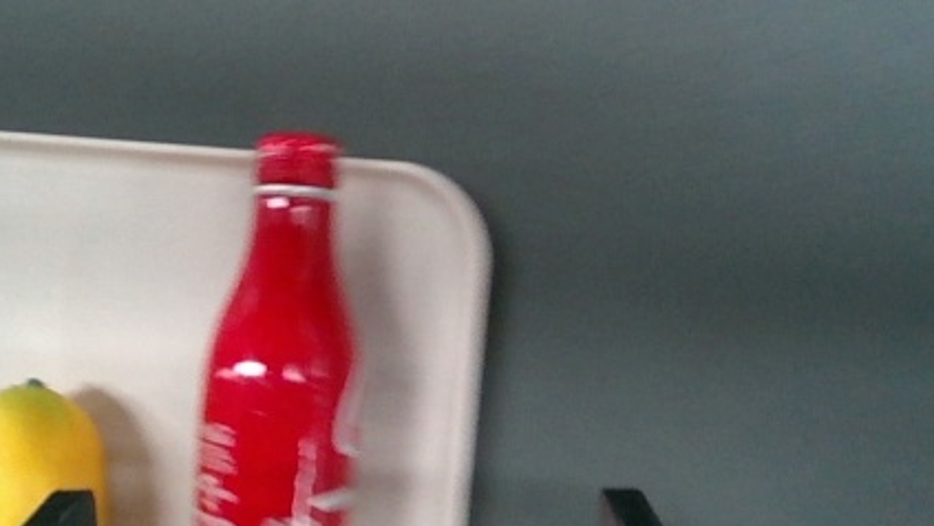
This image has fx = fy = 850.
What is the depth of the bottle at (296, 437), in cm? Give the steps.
True size ≈ 5.1 cm
Edge pixels: (200, 430), (357, 442)
Apparent size = sqrt((357 - 200)^2 + (442 - 430)^2) = 157 px
Depth = focal length * true size / apparent size = 850 * 5.1 / 157 = 27.6 cm
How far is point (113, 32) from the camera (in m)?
0.336
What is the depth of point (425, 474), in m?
0.301
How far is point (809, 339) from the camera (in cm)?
28.8
